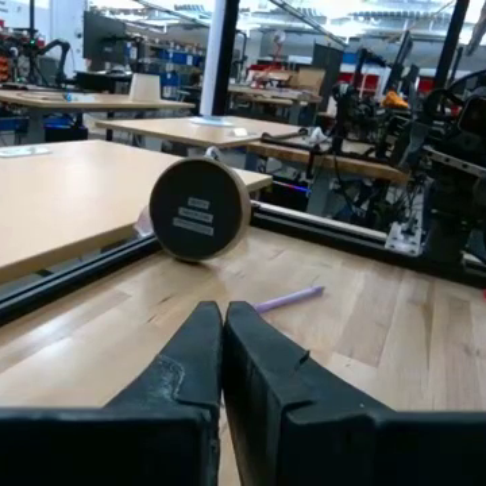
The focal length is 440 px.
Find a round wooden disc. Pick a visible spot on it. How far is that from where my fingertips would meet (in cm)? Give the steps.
Where the fingertips would meet: at (224, 322), depth: about 11.0 cm
Round wooden disc: at (200, 196), depth: about 58.7 cm
Forward = object depth - fingertip depth = 58.7 - 11.0 = 47.7 cm
Right of the fingertips: about 1.2 cm
Down from the fingertips: about -8.5 cm
Total distance = sqrt(forward^2 + right^2 + down^2) = sqrt(47.7^2 + 1.2^2 + (-8.5)^2) = 48.5 cm
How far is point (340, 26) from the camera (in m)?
4.703
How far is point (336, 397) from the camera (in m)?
0.060
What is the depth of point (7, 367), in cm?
35.8
